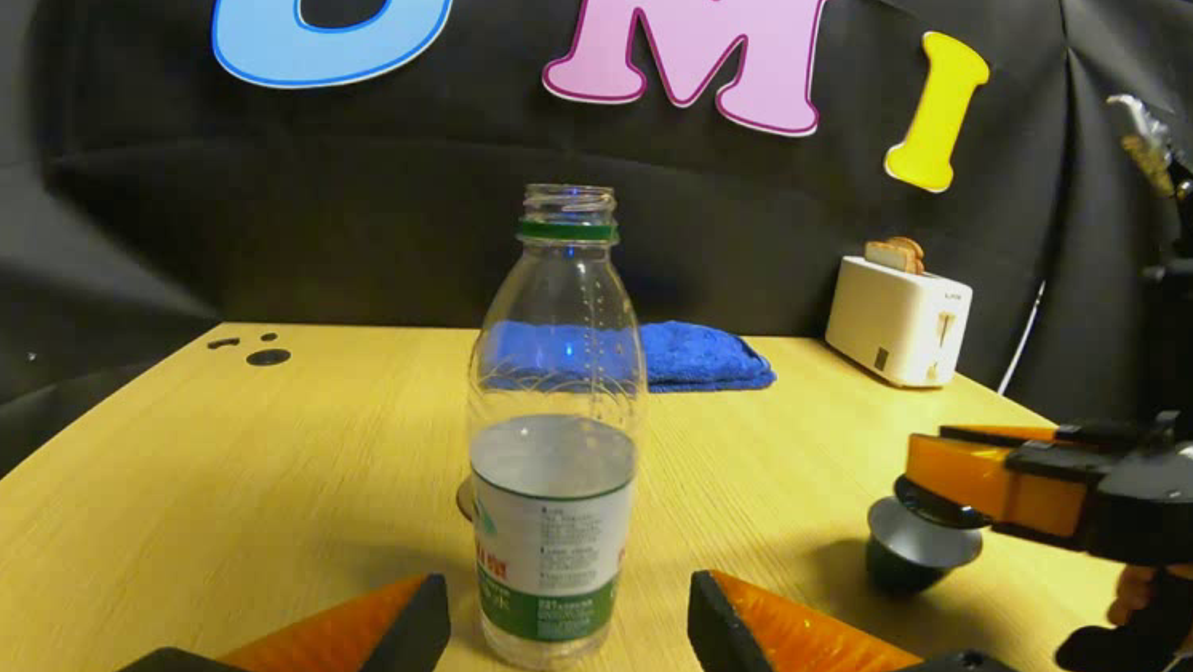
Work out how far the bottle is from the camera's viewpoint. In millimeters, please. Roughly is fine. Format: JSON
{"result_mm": 148}
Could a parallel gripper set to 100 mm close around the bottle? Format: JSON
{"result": true}
